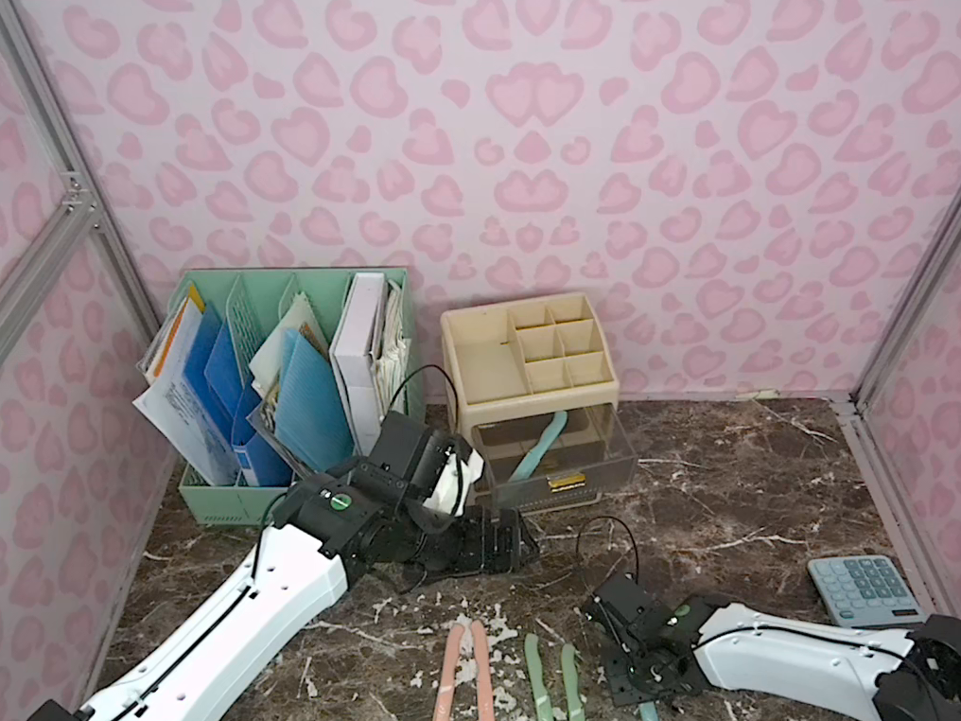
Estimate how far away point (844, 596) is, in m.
0.965
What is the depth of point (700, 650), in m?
0.622
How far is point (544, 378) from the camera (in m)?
0.932
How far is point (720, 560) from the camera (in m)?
1.030
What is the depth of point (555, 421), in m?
0.965
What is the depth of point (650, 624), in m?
0.720
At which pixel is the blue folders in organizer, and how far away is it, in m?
(222, 398), 0.997 m
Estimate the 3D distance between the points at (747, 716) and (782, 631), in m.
0.360
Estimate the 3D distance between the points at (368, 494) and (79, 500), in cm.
62.1
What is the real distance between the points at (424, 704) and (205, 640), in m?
0.489
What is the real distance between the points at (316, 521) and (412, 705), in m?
0.458
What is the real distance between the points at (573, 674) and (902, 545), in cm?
55.8
